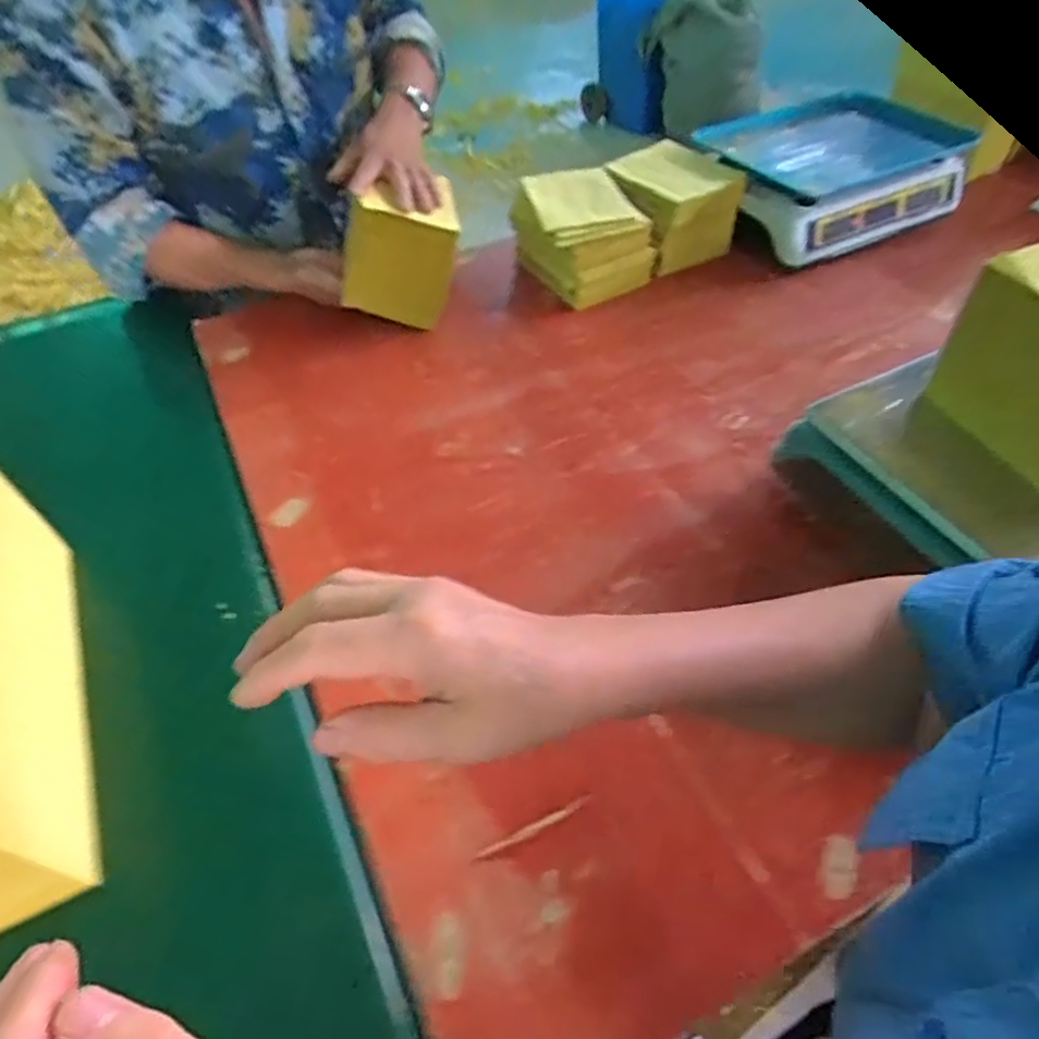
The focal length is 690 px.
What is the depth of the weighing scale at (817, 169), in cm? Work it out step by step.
Endpoints: (743, 200), (979, 137)
Actual span ≈ 37.5 cm
Apparent span = √((979 − 743)² + (200 − 137)²) = 244 px
Distance = focal length × actual span / apparent span = 690 × 37.5 / 244 = 106.0 cm
